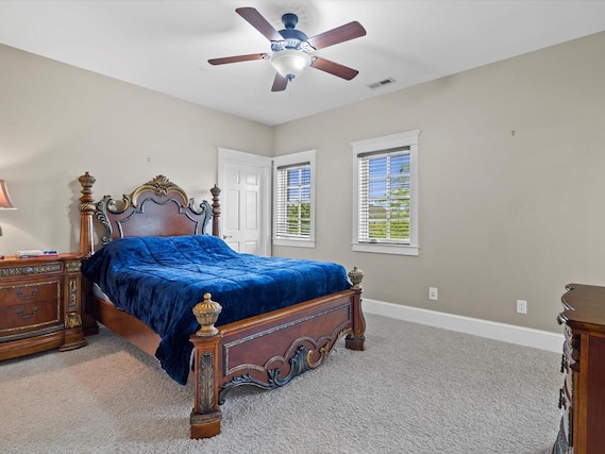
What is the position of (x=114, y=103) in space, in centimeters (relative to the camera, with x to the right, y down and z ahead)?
(-214, -140, 375)

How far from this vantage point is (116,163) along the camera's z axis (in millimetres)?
3767

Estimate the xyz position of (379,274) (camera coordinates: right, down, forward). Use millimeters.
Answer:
(982, 614, 4270)

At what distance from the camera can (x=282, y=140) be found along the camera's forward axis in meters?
5.42

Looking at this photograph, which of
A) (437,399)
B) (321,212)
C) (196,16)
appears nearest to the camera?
(437,399)

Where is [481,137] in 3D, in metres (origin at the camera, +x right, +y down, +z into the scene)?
(1.87, -0.94, 3.50)

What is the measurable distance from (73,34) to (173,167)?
5.65ft

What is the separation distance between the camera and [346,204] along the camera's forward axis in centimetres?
461

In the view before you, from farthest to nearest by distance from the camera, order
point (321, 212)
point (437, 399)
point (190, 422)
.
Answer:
point (321, 212)
point (437, 399)
point (190, 422)

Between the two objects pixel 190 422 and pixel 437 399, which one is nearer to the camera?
pixel 190 422

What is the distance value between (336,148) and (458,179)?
1723 millimetres

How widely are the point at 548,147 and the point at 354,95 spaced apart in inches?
85.9

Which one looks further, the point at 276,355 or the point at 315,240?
the point at 315,240

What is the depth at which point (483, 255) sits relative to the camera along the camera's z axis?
3.49 m

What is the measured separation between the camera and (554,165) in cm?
307

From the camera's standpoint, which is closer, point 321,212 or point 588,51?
point 588,51

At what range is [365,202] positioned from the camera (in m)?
4.44

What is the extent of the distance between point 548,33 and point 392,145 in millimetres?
1729

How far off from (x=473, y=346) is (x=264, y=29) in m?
3.22

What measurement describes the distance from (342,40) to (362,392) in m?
2.43

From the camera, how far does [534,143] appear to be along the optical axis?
3170 mm

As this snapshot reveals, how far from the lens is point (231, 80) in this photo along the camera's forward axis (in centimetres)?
377

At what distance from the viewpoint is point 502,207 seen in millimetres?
3363
